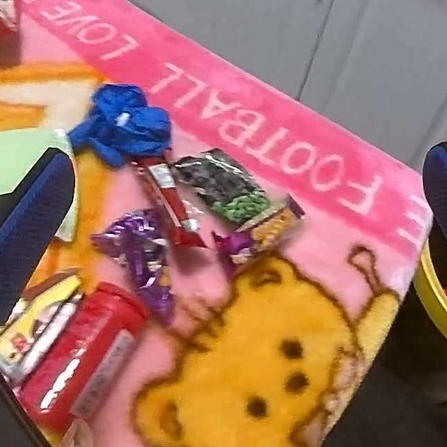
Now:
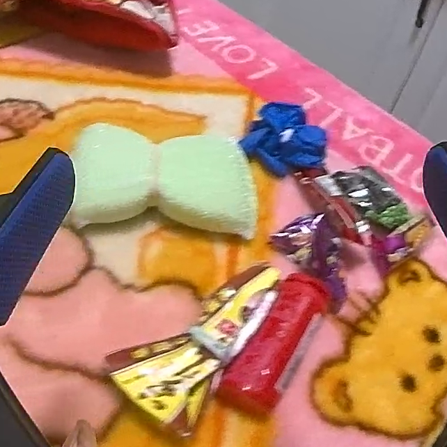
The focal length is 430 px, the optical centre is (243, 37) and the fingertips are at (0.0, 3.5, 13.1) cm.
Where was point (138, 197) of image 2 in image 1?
out of view
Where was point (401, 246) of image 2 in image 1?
[247, 244]
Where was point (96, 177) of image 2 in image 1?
out of view
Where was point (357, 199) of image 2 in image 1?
[203, 189]
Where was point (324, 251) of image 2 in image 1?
[142, 255]
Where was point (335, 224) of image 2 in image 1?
[165, 221]
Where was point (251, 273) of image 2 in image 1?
[50, 283]
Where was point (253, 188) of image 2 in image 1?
[78, 183]
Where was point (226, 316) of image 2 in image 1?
[20, 330]
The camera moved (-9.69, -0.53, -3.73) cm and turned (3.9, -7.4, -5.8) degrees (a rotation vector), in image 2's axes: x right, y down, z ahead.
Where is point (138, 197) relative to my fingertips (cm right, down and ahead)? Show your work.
Match in image 1: out of view, so can't triangulate
Estimated depth ≈ 25.7 cm
Right of the camera ≈ -6.8 cm
Down from the camera ≈ 10.3 cm
From the fingertips = (right, down, depth) − fingertips = (-6.8, 10.3, 25.7) − (0.0, 3.5, 13.1) = (-6.8, 6.8, 12.6) cm
Is that point where the fingertips would close? no
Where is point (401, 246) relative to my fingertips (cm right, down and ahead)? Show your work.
Match in image 1: (247, 244)
Lens distortion: too large to triangulate
Estimated depth ≈ 27.3 cm
Right of the camera ≈ 11.6 cm
Down from the camera ≈ 15.3 cm
From the fingertips = (right, down, depth) − fingertips = (11.6, 15.3, 27.3) − (0.0, 3.5, 13.1) = (11.6, 11.8, 14.2) cm
Is that point where the fingertips would close? no
